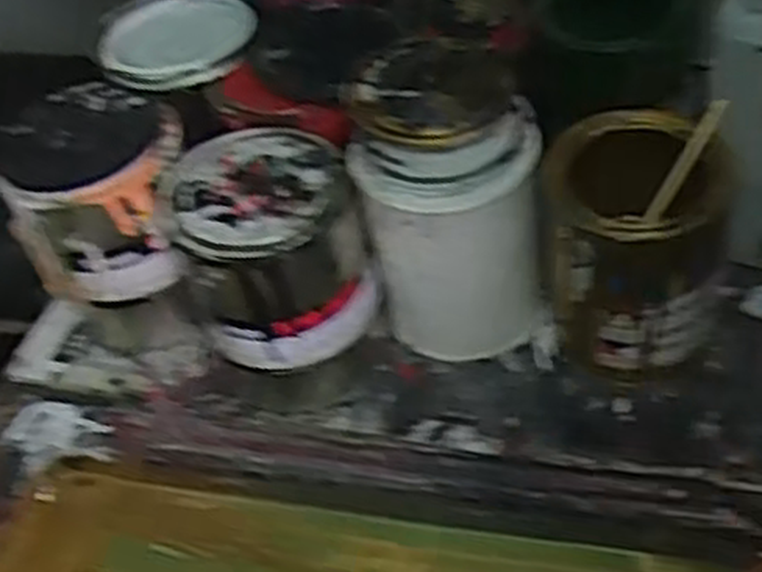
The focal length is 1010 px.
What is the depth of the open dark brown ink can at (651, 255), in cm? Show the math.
Endpoints: (638, 109), (638, 374)
Actual size: about 16.5 cm
Size in the image = 374 - 109 = 265 px
Distance from the camera = focal length * actual size / size in the image = 1010 * 16.5 / 265 = 62.9 cm
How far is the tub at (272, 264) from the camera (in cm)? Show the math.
Endpoints: (236, 130), (301, 369)
Actual size: about 15.1 cm
Size in the image = sqrt((301 - 236)^2 + (369 - 130)^2) = 248 px
Distance from the camera = focal length * actual size / size in the image = 1010 * 15.1 / 248 = 61.5 cm
